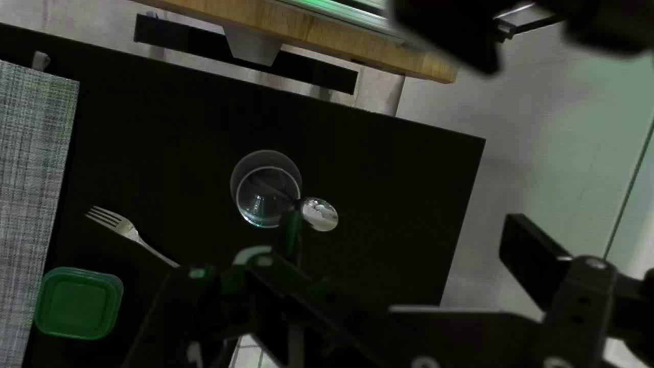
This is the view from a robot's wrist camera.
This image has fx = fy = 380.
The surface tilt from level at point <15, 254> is 3°.
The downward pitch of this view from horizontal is 74°.
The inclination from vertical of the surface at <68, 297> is 89°.
